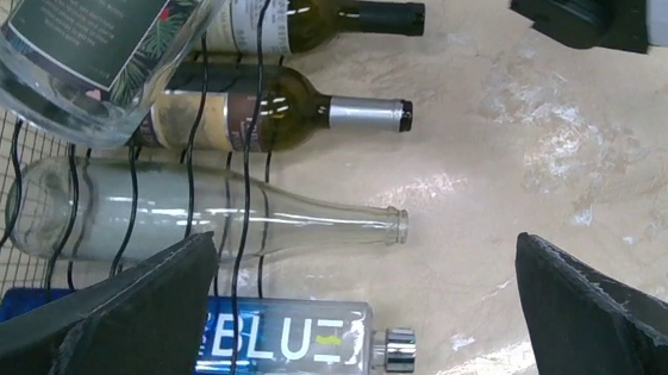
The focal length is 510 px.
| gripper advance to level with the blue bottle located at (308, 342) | 66 mm |
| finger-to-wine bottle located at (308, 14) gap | 323 mm |
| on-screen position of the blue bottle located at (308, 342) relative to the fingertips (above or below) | below |
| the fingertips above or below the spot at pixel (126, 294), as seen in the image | above |
